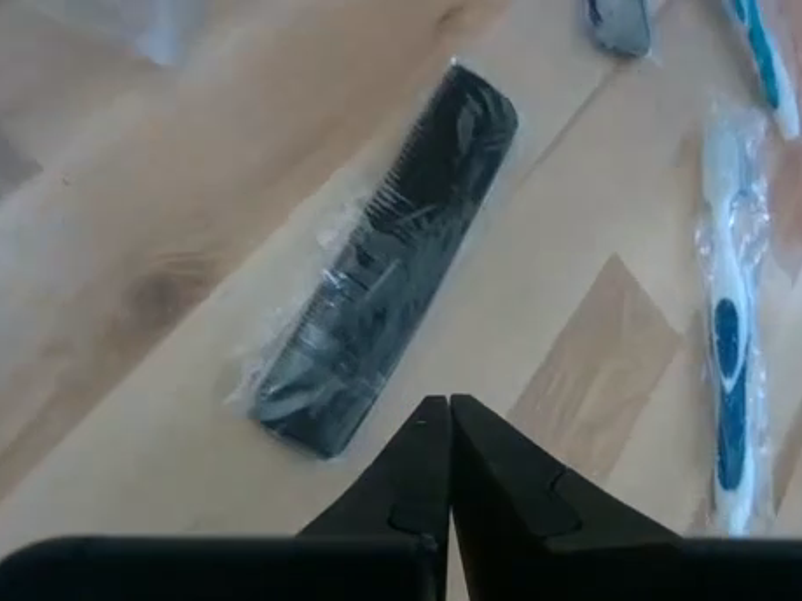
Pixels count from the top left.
the comb, width
A) 1.4 cm
B) 13.5 cm
C) 6.3 cm
D) 2.9 cm
Answer:
D) 2.9 cm
